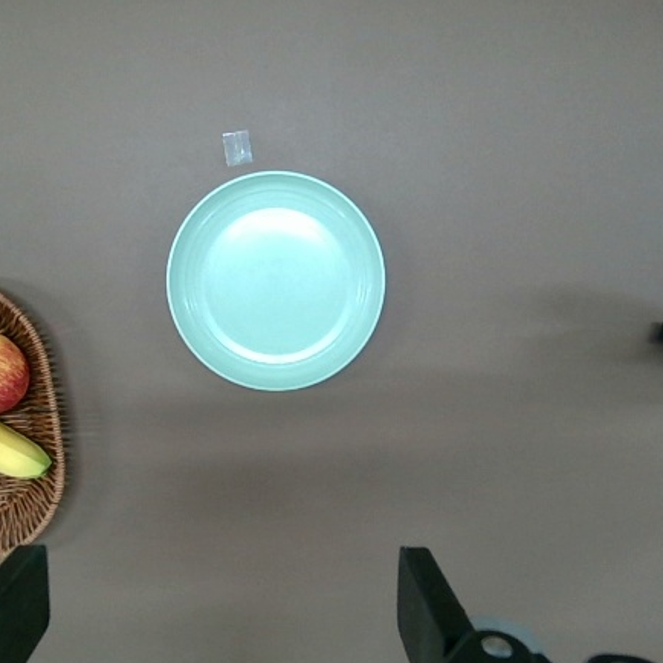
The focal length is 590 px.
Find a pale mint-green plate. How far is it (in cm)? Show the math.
Location: (277, 260)
Endpoints: (275, 171), (275, 390)
Size in the image = 390 - 171 = 219 px
Actual size ≈ 19.8 cm
Depth = focal length · actual size / size in the image = 590 · 19.8 / 219 = 53.3 cm
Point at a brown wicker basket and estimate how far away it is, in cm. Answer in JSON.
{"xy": [5, 515], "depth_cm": 57.6}
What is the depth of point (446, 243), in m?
0.550
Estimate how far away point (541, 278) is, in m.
0.551
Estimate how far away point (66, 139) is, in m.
0.548
